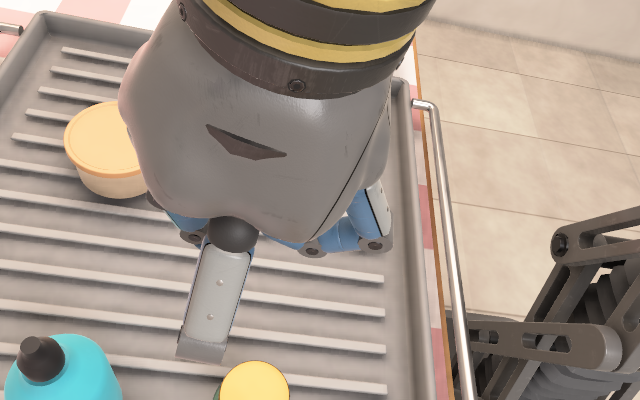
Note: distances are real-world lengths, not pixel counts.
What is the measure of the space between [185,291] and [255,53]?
493mm

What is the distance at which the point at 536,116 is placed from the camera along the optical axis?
209.4cm

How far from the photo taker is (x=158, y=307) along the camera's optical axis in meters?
0.549

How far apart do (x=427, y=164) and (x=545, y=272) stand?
1071 mm

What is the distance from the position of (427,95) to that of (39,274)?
174.6 cm

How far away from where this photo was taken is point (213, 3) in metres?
0.099

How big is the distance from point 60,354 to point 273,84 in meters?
0.331

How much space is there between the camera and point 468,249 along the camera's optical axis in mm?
1619

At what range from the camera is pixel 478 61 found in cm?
224.6

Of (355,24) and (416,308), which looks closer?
(355,24)

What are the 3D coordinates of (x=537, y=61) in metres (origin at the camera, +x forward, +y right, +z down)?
(2.339, 1.027, -0.654)

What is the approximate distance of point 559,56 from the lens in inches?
94.53

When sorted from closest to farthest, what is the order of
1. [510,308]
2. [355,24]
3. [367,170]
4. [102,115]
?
1. [355,24]
2. [367,170]
3. [102,115]
4. [510,308]

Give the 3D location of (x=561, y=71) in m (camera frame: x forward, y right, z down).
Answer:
(2.329, 1.135, -0.604)

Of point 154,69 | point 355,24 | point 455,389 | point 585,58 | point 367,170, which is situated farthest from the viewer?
point 585,58

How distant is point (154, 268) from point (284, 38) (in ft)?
1.718

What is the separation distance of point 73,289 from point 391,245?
460mm

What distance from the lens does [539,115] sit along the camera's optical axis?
2102mm

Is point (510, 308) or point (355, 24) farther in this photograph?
point (510, 308)

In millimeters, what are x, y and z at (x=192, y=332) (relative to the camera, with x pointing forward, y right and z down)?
(154, -40, 41)

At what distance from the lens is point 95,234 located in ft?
1.921

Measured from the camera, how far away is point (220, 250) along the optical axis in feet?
0.474

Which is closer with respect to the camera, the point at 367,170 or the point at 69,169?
the point at 367,170
